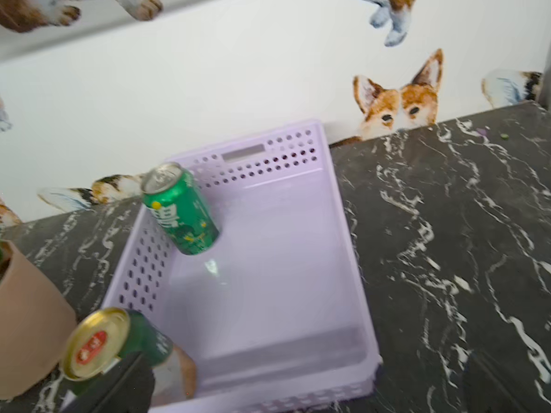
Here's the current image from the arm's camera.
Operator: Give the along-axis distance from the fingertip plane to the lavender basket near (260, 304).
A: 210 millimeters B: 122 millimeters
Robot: A: 210 millimeters
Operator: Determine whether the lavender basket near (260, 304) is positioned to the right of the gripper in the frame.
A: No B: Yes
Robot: A: No
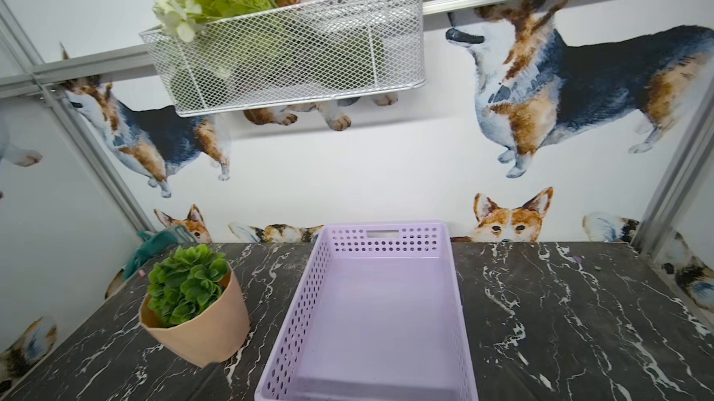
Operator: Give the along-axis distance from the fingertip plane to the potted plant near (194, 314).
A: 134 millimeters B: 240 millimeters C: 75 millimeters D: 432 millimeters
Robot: B: 240 millimeters
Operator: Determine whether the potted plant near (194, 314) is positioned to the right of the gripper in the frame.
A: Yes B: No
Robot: B: No
